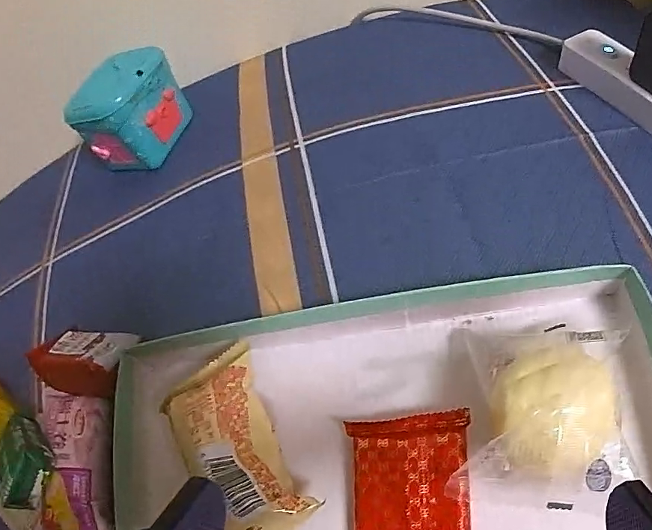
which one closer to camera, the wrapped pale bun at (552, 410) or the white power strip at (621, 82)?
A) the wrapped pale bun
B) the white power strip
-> A
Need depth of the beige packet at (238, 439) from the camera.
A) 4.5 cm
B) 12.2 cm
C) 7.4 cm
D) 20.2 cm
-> D
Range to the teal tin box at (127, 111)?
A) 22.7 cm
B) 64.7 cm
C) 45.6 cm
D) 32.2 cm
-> D
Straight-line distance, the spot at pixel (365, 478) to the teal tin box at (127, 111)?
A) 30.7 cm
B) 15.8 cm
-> A
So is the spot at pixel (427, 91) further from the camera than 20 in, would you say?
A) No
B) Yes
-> A
